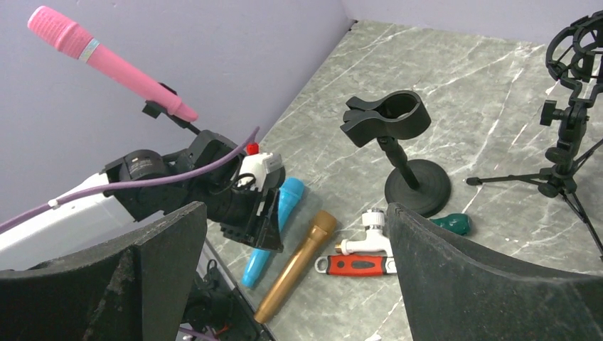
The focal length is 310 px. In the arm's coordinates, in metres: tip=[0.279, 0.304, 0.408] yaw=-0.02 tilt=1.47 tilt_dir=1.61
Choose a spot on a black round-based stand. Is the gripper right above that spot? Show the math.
Black round-based stand: at (426, 199)
Spot straight below the gripper: (446, 314)
Gap right in the image ≈ 0.011 m (as if seen from straight overhead; perspective puts the point's pixel left of the landing spot)
Gap up in the image ≈ 0.171 m
Image right, in the arm's axes = (cos(yaw), sin(yaw)) = (cos(-0.02), sin(-0.02)) = (1.000, -0.020)
Image up, in the arm's axes = (-sin(yaw), cos(yaw)) = (0.020, 1.000)
Move = gap right × image right + gap up × image up = 0.011 × (1.000, -0.020) + 0.171 × (0.020, 1.000) = (0.014, 0.171) m
New position = tip + move = (0.279, 0.304) + (0.014, 0.171) = (0.293, 0.475) m
Distance to move = √(0.014² + 0.171²) = 0.172 m
Lined up (within 0.02 m)? 0.172 ≥ 0.02, so no
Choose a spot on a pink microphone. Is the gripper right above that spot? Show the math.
Pink microphone: at (61, 32)
Spot straight below the gripper: (446, 314)
Gap right in the image ≈ -0.320 m
Gap up in the image ≈ 0.297 m
Image right, in the arm's axes = (cos(yaw), sin(yaw)) = (cos(-0.02), sin(-0.02)) = (1.000, -0.020)
Image up, in the arm's axes = (-sin(yaw), cos(yaw)) = (0.020, 1.000)
Move = gap right × image right + gap up × image up = -0.320 × (1.000, -0.020) + 0.297 × (0.020, 1.000) = (-0.314, 0.303) m
New position = tip + move = (0.279, 0.304) + (-0.314, 0.303) = (-0.035, 0.607) m
Distance to move = √((-0.314)² + 0.303²) = 0.436 m
Lined up (within 0.02 m)? 0.436 ≥ 0.02, so no
